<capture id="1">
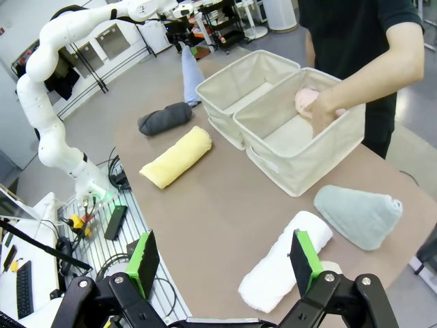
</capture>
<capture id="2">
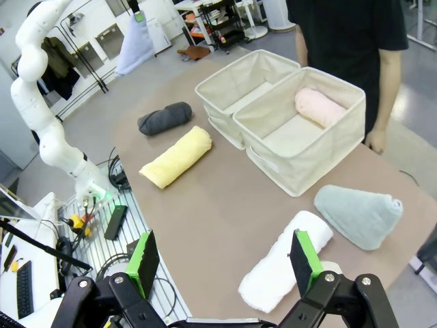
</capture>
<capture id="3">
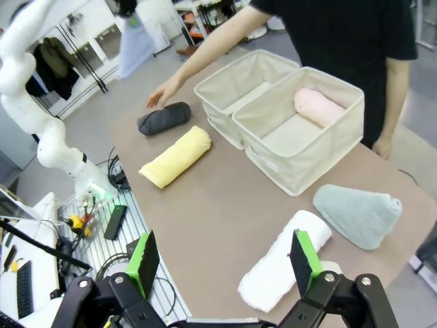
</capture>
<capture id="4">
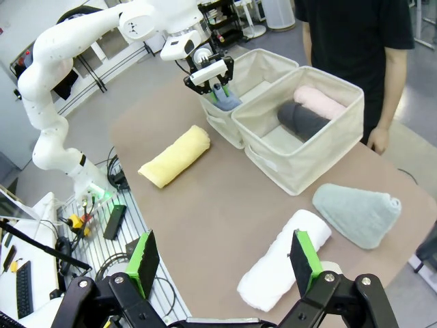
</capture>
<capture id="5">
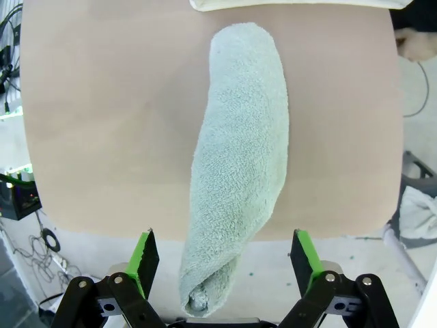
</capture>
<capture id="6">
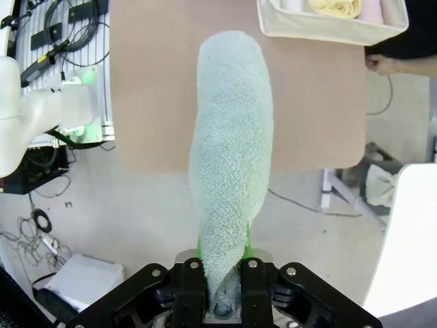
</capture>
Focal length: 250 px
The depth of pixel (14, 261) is 197 centimeters.
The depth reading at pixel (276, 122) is 52 centimeters.
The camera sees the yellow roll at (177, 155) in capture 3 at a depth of 71 centimeters.
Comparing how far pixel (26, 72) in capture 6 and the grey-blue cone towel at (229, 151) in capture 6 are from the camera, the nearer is the grey-blue cone towel at (229, 151) in capture 6.
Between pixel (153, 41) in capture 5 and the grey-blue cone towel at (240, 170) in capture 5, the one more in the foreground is the grey-blue cone towel at (240, 170) in capture 5.
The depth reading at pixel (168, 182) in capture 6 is 154 centimeters.
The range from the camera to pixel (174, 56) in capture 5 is 28 centimeters.
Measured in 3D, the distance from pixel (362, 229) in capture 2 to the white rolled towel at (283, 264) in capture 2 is 16 centimeters.
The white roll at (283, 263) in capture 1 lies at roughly 42 centimeters from the camera.
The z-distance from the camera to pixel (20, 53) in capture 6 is 63 centimeters.
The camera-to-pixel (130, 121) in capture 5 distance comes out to 31 centimeters.
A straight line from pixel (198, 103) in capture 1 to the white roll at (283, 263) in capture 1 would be 71 centimeters long.
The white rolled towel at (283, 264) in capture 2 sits 42 centimeters from the camera.
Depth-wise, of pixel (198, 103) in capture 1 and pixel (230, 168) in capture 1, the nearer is pixel (230, 168) in capture 1.
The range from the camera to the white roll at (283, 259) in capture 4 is 43 centimeters.
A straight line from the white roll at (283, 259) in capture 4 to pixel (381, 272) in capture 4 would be 22 centimeters long.
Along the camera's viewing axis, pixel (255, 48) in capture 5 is 21 centimeters out.
